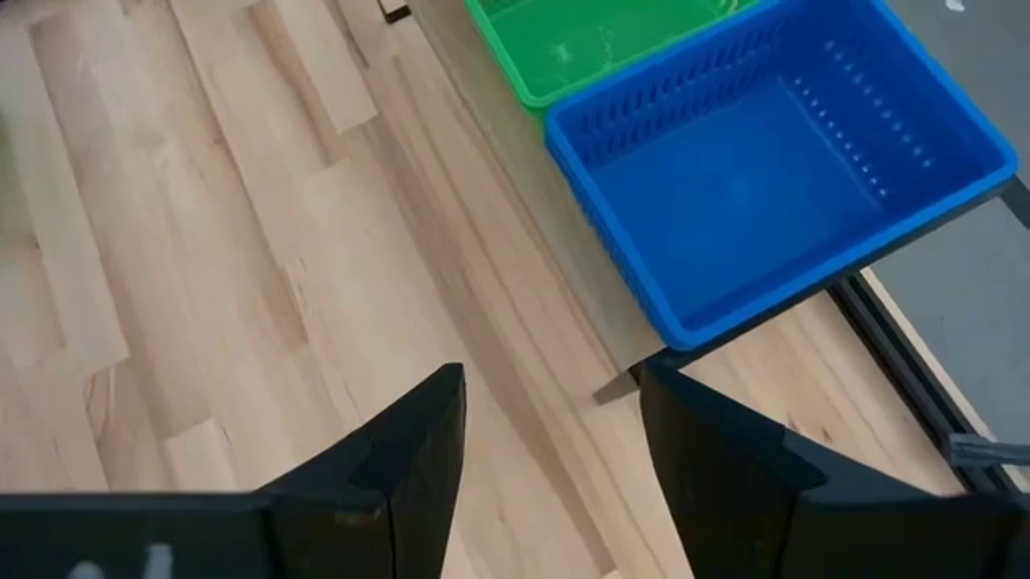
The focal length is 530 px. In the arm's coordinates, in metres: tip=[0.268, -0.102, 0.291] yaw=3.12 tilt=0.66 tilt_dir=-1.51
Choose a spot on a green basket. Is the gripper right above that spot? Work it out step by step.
Green basket: pixel (564, 42)
Spot straight below the gripper: (552, 432)
Gap right in the picture ≈ 0.011 m
Gap up in the picture ≈ 0.216 m
Picture right, in the arm's axes = (cos(yaw), sin(yaw)) = (cos(3.12), sin(3.12)) = (-1.000, 0.022)
Picture up, in the arm's axes = (-sin(yaw), cos(yaw)) = (-0.022, -1.000)
Move = gap right * picture right + gap up * picture up = 0.011 * (-1.000, 0.022) + 0.216 * (-0.022, -1.000) = (-0.016, -0.216) m
Target = tip + move = (0.268, -0.102) + (-0.016, -0.216) = (0.252, -0.318) m
Distance to move = sqrt((-0.016)^2 + (-0.216)^2) = 0.217 m
Lined up (within 0.02 m)? 0.217 >= 0.02, so no
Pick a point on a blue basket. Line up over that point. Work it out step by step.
Blue basket: pixel (789, 142)
Spot straight below the gripper: (552, 432)
Gap right in the picture ≈ 0.125 m
Gap up in the picture ≈ 0.139 m
Picture right, in the arm's axes = (cos(yaw), sin(yaw)) = (cos(3.12), sin(3.12)) = (-1.000, 0.022)
Picture up, in the arm's axes = (-sin(yaw), cos(yaw)) = (-0.022, -1.000)
Move = gap right * picture right + gap up * picture up = 0.125 * (-1.000, 0.022) + 0.139 * (-0.022, -1.000) = (-0.128, -0.136) m
Target = tip + move = (0.268, -0.102) + (-0.128, -0.136) = (0.140, -0.238) m
Distance to move = sqrt((-0.128)^2 + (-0.136)^2) = 0.187 m
Lined up before moving (within 0.02 m)? 0.187 >= 0.02, so no
